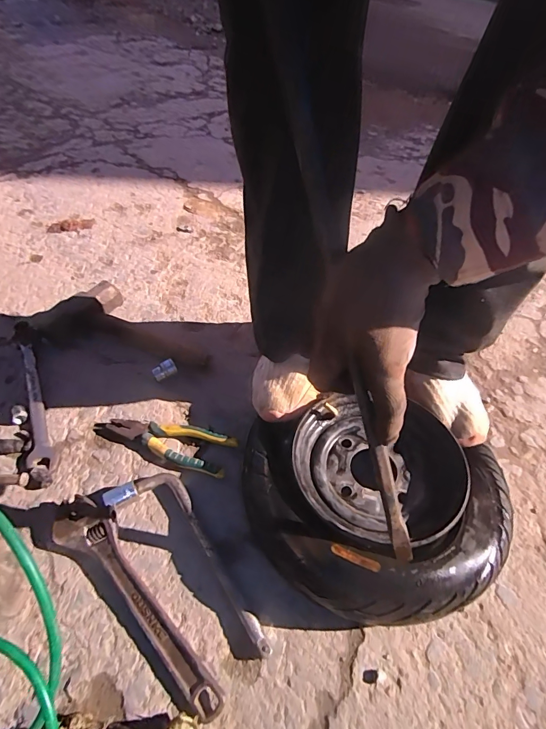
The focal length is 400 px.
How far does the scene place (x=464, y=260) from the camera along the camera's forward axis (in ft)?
0.83

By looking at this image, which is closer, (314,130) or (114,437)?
(314,130)

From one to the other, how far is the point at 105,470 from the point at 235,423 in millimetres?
191

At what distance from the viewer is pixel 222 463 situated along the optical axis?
0.56m

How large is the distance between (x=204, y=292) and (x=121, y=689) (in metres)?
0.62

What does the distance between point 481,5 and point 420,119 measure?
636 mm

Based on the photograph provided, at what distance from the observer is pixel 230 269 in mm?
867

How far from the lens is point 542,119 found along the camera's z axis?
21.8 cm

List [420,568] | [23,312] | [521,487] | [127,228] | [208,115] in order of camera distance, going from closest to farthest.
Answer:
[420,568], [521,487], [23,312], [127,228], [208,115]

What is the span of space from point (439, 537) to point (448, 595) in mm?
57

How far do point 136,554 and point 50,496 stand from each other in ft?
0.49

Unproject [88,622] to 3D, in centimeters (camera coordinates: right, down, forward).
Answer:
(-20.2, 28.4, 44.0)

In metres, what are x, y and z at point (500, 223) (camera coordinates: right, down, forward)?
(0.135, -0.083, 0.234)

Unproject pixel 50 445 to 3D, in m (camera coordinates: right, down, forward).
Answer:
(-0.322, 0.118, 0.588)

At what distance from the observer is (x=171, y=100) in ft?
5.01

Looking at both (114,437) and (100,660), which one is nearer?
(100,660)

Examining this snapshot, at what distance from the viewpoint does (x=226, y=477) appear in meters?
0.54

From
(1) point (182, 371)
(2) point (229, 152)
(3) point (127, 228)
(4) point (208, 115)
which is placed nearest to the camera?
(1) point (182, 371)

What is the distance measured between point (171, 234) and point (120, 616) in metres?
0.78

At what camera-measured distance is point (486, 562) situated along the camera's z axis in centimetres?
41.2

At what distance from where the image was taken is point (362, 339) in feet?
0.89

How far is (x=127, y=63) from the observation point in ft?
6.29

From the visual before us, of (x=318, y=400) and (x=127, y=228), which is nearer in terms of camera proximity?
(x=318, y=400)
